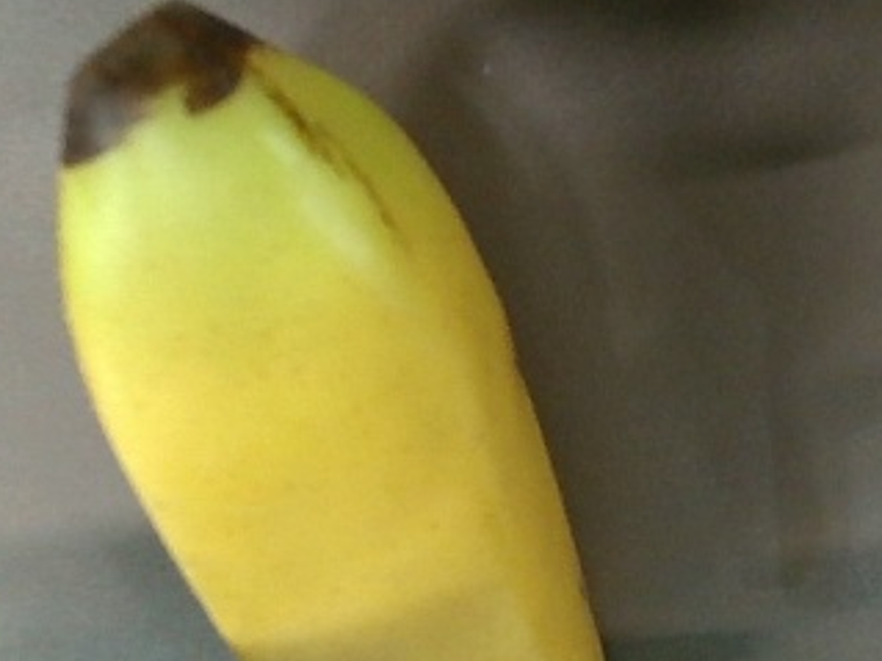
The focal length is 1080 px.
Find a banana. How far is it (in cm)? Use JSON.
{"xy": [286, 313], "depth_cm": 8.3}
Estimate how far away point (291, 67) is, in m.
0.083
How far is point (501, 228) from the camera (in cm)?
12.4
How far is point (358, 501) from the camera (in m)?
0.094
